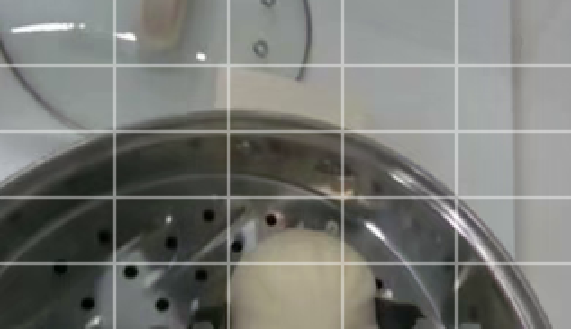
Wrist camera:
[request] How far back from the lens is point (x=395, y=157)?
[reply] 0.226 meters
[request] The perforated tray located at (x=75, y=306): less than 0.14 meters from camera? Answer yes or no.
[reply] no
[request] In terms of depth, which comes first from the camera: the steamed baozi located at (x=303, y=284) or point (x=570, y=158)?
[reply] the steamed baozi located at (x=303, y=284)
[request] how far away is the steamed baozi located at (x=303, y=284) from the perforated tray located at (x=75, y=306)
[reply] 0.111 meters
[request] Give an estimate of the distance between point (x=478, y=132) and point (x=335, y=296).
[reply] 0.367 meters
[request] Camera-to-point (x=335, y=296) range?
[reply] 0.223 meters
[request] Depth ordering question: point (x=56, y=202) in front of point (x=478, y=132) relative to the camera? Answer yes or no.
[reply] yes
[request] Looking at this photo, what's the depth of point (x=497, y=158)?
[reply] 0.522 meters
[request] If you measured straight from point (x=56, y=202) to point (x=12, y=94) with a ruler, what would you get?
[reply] 0.218 meters
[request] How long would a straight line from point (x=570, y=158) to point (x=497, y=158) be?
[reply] 0.070 meters
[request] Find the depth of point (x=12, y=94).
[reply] 0.391 meters
